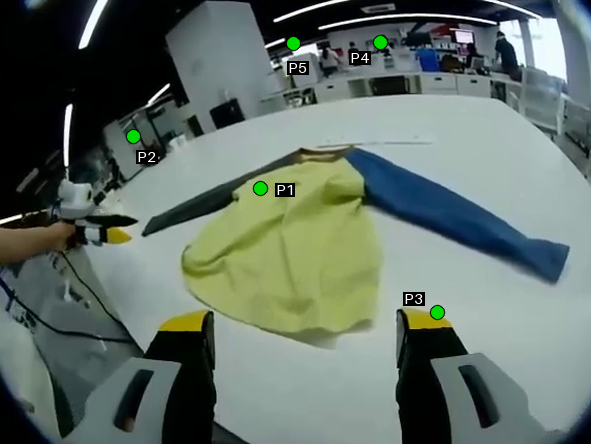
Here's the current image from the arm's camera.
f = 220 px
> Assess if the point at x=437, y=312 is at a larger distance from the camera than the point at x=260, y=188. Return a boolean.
false
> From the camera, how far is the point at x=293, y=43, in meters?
4.344 m
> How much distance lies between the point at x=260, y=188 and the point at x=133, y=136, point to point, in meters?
6.336 m
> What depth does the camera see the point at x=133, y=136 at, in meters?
4.419 m
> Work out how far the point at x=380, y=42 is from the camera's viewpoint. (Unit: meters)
3.887 m
